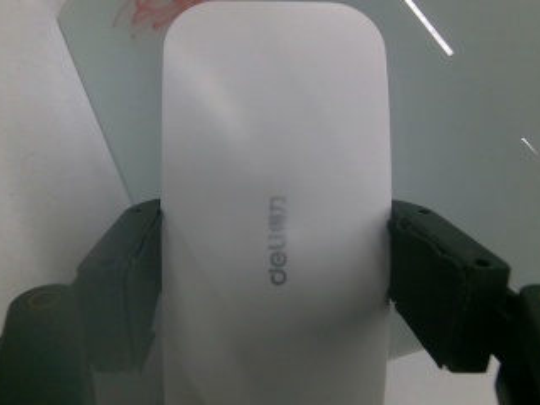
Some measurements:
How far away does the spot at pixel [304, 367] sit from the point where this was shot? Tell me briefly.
The spot at pixel [304, 367] sits 8.0 cm from the camera.
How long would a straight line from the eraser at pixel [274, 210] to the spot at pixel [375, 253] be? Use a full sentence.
The eraser at pixel [274, 210] and the spot at pixel [375, 253] sit about 2.5 cm from each other.
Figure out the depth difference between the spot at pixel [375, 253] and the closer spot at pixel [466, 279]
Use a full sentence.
Relative to the spot at pixel [466, 279], the spot at pixel [375, 253] is further back by 2.0 cm.
